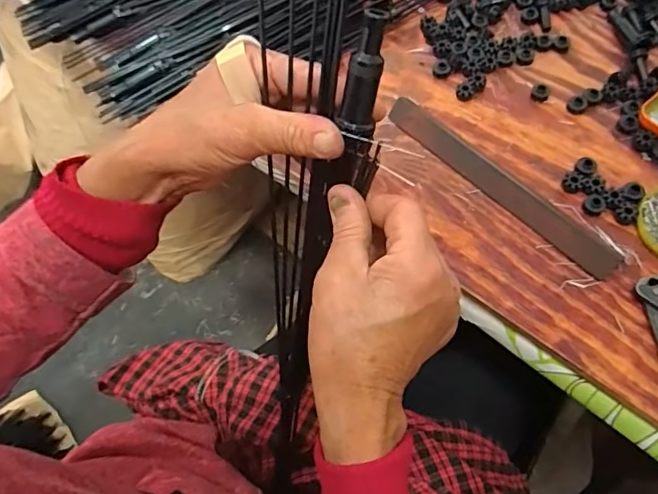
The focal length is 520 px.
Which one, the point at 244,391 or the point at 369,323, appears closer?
the point at 369,323

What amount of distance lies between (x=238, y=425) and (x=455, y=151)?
13.84 inches

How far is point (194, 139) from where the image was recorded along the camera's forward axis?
0.962 feet

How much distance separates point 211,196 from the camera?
119.8cm

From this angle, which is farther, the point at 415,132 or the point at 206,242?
the point at 206,242

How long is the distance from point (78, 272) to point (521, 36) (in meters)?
0.521

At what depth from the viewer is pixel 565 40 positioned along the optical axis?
1.892 feet

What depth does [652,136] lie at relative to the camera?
494mm

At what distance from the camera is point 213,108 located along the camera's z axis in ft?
0.960

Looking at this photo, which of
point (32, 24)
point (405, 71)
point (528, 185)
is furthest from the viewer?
point (32, 24)

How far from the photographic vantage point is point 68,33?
2.156ft

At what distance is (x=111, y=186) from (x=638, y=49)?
1.819 feet

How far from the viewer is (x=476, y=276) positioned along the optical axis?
455 mm

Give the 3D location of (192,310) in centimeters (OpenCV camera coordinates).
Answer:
(-34.9, 16.3, 134.4)

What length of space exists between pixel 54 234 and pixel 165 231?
3.120 feet

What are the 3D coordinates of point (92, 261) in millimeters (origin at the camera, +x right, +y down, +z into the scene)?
(-150, 9, 337)

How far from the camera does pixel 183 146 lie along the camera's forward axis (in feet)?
0.973

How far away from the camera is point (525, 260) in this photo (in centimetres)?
45.7

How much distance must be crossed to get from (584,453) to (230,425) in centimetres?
80.6

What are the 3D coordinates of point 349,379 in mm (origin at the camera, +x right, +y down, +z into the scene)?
(10, 65, 252)

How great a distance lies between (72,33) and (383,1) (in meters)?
0.386

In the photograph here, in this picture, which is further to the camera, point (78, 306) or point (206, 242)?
point (206, 242)

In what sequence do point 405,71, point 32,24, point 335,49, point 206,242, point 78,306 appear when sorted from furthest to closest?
1. point 206,242
2. point 32,24
3. point 405,71
4. point 78,306
5. point 335,49
